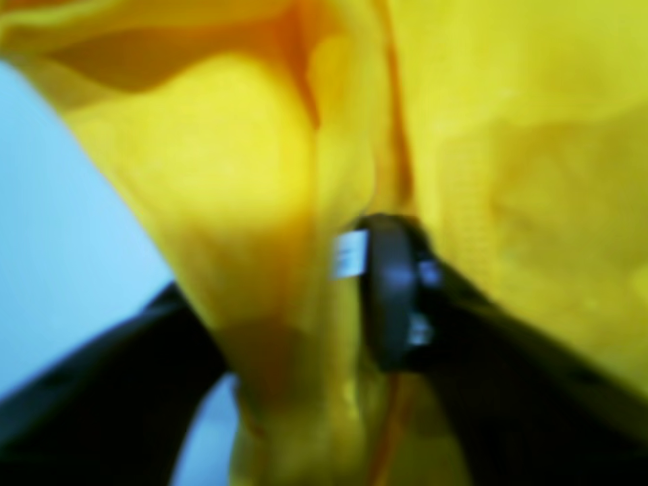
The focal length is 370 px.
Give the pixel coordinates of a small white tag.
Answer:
[351,253]

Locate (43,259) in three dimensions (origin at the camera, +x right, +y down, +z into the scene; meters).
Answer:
(-0.115, 0.007, 0.149)

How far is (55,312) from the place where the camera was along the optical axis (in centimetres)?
15.7

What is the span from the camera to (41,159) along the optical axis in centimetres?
13.4

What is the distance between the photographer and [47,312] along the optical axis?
15.8cm

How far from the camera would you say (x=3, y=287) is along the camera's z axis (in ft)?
0.526

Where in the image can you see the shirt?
[235, 169]

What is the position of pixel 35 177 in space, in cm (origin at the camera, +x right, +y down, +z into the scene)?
(-10.9, -2.5, 13.7)

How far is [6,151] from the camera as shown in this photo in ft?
0.447

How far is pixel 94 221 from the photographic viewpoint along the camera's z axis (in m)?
0.137

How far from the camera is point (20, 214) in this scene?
0.144 metres

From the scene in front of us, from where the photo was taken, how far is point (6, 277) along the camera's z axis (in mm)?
158
